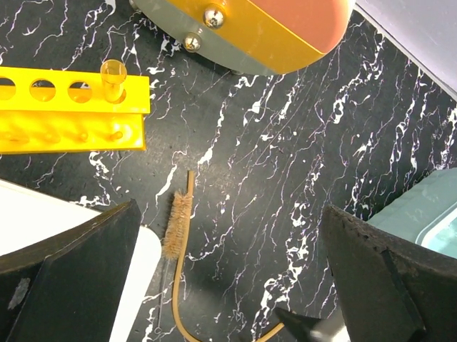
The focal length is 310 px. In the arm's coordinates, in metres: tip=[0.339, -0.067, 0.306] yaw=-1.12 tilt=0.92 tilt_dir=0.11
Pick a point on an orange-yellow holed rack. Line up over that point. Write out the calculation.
Orange-yellow holed rack: at (12, 110)
Going straight down, the gripper lands at: (143, 182)
Offset right in the picture ~ -0.129 m
Offset up in the picture ~ 0.073 m
Picture right, in the arm's axes = (cos(yaw), sin(yaw)) = (cos(-1.12), sin(-1.12)) = (0.436, -0.900)
Picture up, in the arm's axes = (-sin(yaw), cos(yaw)) = (0.900, 0.436)
Move = offset right * picture right + offset up * picture up = -0.129 * (0.436, -0.900) + 0.073 * (0.900, 0.436) = (0.009, 0.148) m
Target = tip + move = (0.339, -0.067) + (0.009, 0.148) = (0.348, 0.081) m
Length of the move = sqrt(0.009**2 + 0.148**2) = 0.148 m
Lined up before the move (within 0.02 m)? 0.148 >= 0.02, so no
